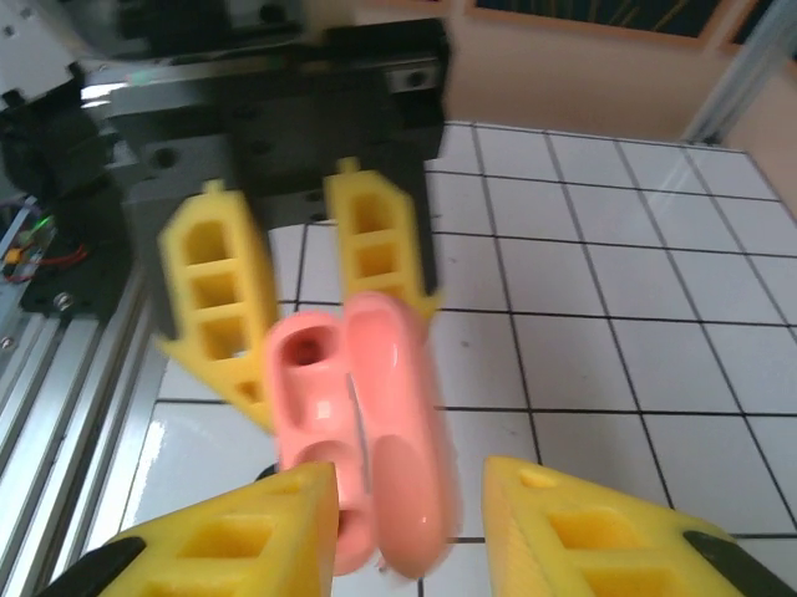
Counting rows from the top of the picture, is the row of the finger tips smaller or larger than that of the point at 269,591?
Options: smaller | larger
smaller
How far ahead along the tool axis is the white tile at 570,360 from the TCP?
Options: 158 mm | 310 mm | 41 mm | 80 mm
310 mm
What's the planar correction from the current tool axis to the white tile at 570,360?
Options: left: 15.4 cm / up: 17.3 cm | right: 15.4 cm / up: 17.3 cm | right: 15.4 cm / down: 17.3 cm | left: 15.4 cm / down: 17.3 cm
right: 15.4 cm / down: 17.3 cm
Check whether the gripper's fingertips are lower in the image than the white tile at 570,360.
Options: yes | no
yes
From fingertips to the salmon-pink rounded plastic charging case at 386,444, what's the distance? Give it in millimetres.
11 mm
